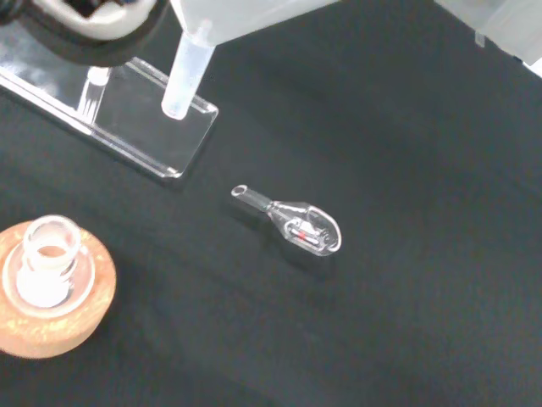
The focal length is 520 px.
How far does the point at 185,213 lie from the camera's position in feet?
1.365

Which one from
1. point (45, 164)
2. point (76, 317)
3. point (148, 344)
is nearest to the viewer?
point (76, 317)

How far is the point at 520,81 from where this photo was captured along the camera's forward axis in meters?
0.870

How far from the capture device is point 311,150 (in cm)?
52.8

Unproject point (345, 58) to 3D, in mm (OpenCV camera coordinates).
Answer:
(91, -183, 651)

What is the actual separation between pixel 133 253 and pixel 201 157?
11.5cm

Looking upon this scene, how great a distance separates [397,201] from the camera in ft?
1.814

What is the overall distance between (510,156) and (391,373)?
0.425 meters

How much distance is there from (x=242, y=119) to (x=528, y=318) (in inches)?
14.48

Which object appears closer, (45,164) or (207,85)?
(45,164)

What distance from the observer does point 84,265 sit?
0.322 m

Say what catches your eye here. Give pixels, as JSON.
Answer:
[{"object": "funnel stem", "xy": [187, 75]}]

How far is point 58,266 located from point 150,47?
0.918 ft

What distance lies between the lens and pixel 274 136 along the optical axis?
51.3cm

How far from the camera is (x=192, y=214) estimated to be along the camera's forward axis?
0.418 m

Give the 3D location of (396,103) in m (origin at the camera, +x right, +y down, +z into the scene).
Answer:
(0.155, -0.126, 0.653)

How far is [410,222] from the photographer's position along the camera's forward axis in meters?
0.545

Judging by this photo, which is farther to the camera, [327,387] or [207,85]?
[207,85]
